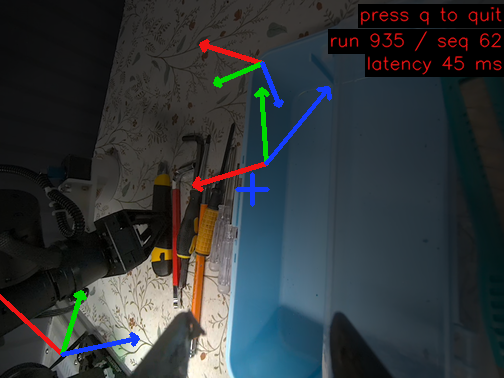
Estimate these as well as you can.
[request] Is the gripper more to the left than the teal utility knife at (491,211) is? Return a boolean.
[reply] True
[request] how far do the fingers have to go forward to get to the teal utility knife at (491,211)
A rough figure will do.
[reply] 4 centimeters
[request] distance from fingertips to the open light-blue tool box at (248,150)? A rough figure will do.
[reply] 16 centimeters
